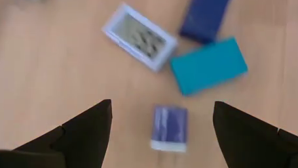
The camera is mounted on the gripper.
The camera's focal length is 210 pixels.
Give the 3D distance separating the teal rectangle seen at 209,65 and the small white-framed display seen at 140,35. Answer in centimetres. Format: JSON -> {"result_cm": 7.1}
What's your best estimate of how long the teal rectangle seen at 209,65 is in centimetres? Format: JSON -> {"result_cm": 6.4}
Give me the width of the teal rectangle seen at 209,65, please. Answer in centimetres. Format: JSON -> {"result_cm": 3.5}
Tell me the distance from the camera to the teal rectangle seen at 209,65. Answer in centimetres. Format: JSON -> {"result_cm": 18.7}
